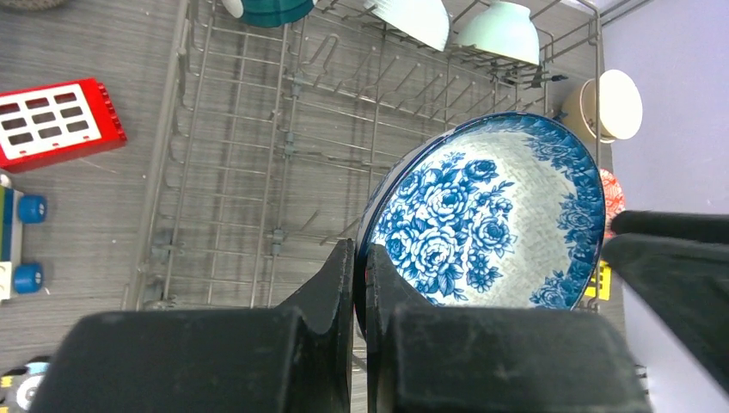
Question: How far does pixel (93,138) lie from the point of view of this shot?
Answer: It's 35.2 cm away.

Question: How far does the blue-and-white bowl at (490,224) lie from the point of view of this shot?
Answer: It's 19.1 cm away.

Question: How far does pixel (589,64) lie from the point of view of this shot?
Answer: It's 74.7 cm away.

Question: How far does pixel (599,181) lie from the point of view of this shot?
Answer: It's 16.0 cm away.

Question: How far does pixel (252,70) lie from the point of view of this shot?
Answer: It's 45.6 cm away.

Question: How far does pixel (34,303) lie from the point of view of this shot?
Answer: It's 34.5 cm away.

